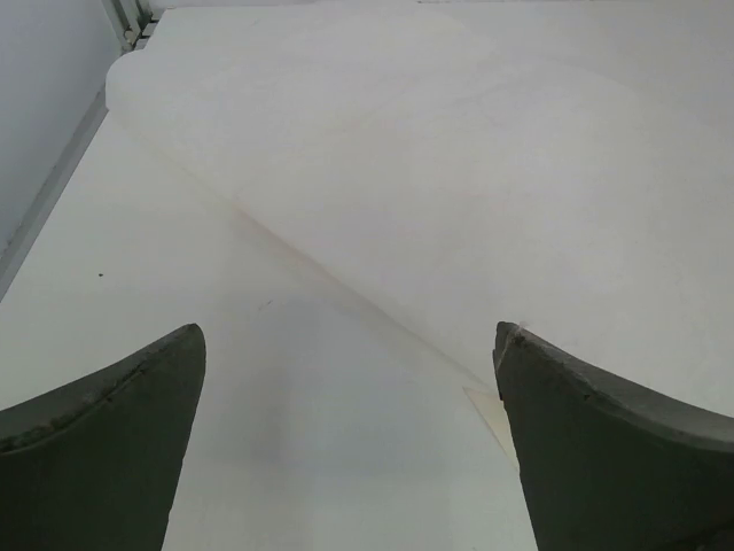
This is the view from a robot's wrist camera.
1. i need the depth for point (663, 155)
13.1 inches.
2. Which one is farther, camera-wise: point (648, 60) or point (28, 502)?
Point (648, 60).
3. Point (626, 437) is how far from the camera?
3.1 inches.
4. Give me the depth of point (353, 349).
10.1 inches.
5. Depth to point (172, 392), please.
4.7 inches.
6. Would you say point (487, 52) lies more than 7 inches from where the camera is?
Yep.
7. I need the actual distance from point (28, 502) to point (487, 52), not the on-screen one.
17.1 inches.
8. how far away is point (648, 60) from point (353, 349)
13.5 inches.
